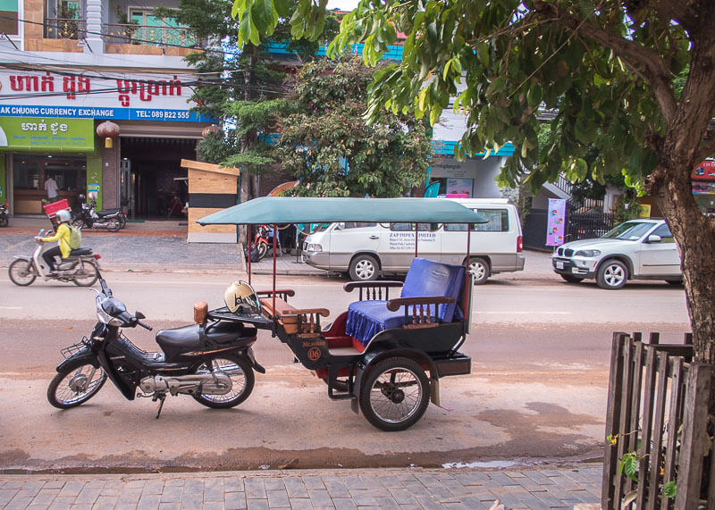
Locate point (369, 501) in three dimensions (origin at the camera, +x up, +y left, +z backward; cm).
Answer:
(-153, -7, -380)

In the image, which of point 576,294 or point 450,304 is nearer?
point 450,304

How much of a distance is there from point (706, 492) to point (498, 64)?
9.76 ft

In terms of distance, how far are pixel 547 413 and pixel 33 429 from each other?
4.65 metres

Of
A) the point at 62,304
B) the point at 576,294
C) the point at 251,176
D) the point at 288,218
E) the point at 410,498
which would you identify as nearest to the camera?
the point at 410,498

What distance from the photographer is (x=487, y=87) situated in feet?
14.0

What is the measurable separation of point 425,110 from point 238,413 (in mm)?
3183

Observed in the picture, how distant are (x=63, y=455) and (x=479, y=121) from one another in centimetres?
397

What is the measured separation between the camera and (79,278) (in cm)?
1250

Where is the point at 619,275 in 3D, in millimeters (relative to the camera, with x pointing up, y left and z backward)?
(-509, -6494, -15180)

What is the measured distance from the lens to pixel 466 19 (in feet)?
13.2

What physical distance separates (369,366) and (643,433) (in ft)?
8.11

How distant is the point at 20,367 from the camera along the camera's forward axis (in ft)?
22.2

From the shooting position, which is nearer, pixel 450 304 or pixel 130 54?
pixel 450 304

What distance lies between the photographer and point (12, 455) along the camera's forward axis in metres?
4.59

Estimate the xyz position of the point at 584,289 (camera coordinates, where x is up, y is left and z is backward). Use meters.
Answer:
(-0.85, -5.55, -15.01)

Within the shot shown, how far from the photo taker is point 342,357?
546 centimetres

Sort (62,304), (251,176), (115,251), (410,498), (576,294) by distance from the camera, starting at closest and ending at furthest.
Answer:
(410,498), (62,304), (576,294), (115,251), (251,176)

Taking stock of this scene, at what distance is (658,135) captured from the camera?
10.8 ft

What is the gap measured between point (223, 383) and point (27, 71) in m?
22.5

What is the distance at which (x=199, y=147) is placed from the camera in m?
22.0

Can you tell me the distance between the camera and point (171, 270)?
15969 mm

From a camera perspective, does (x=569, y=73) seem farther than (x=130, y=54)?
No
